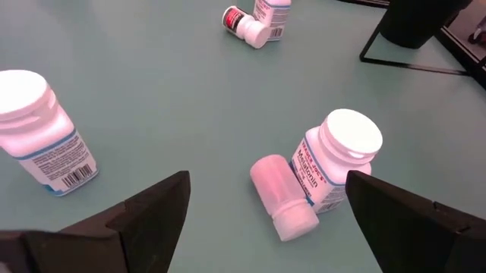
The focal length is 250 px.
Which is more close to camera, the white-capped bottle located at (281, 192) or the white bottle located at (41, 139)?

the white bottle

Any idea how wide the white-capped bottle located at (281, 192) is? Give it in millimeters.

31 millimeters

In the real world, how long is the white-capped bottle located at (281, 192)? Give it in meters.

Roughly 0.064 meters.

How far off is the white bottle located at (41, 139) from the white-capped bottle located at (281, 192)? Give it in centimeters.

Straight line: 16.0 centimeters.

